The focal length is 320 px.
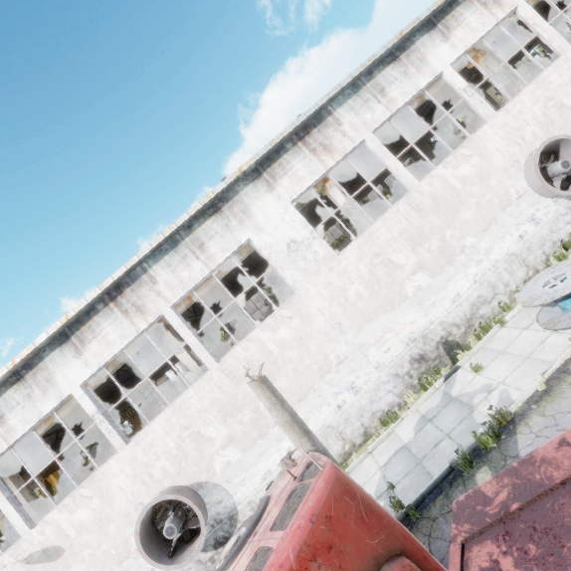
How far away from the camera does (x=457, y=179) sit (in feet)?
38.1

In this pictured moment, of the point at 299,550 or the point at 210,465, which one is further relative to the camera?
the point at 210,465

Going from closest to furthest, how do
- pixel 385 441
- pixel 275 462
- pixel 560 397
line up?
pixel 560 397
pixel 385 441
pixel 275 462

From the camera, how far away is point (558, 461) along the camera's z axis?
240cm

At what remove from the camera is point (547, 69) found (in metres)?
12.0

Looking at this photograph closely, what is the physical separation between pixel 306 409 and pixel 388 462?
9.76 ft

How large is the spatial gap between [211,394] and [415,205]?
392 inches

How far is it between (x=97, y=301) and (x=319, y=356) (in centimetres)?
811

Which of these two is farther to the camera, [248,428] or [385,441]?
[248,428]

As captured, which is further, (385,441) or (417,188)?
(417,188)

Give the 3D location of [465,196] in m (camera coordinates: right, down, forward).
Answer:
(6.62, -3.31, 11.58)

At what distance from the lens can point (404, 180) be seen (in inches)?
459

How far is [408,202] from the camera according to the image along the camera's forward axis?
11574 mm

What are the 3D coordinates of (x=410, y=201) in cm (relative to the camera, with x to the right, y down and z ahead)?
(459, -312, 1157)

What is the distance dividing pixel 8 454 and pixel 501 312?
20.7 metres

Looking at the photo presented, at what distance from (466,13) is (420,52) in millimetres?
2475

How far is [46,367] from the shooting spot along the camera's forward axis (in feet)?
37.0

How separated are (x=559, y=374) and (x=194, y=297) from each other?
1255cm

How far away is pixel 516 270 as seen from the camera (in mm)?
11426

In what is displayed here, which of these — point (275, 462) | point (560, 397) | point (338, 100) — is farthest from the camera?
point (338, 100)

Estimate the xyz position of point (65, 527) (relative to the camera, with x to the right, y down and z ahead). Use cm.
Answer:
(-735, 805, 1098)

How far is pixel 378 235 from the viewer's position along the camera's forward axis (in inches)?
453

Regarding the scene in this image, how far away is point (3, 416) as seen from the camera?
11.2 metres
